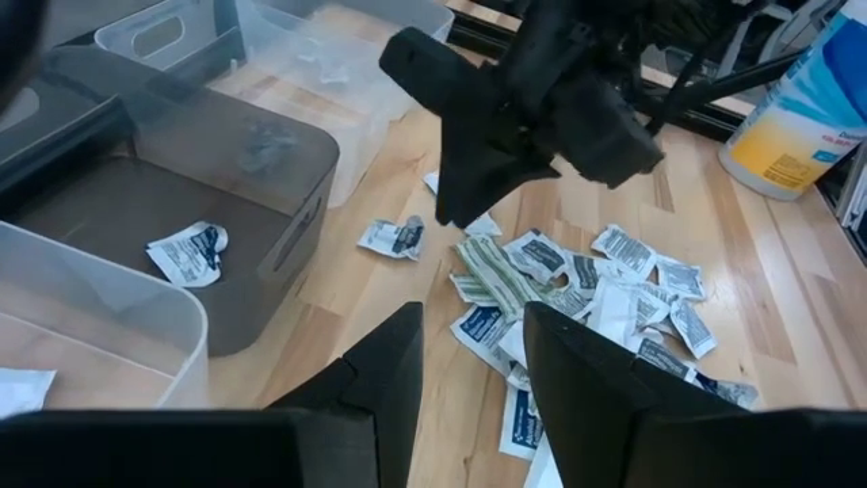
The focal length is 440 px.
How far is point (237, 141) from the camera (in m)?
0.309
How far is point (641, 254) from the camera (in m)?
0.408
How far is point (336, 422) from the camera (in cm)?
4.3
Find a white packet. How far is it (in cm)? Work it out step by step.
Pixel: (184, 252)
Opposite edges: (161, 271), (228, 242)
Size in the image = √((228 - 161)² + (271 - 242)²) = 73 px
True size ≈ 4.4 cm
Distance = focal length · true size / size in the image = 440 · 4.4 / 73 = 26.5 cm
